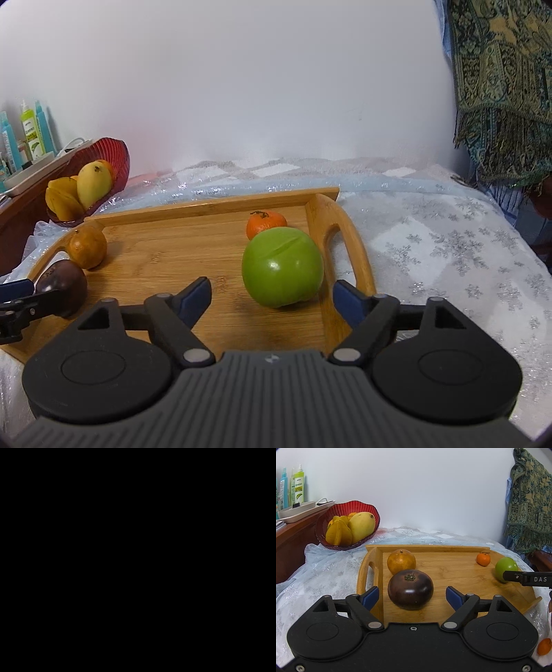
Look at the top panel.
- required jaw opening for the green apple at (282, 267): 5.4 cm
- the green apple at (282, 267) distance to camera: 15.4 cm
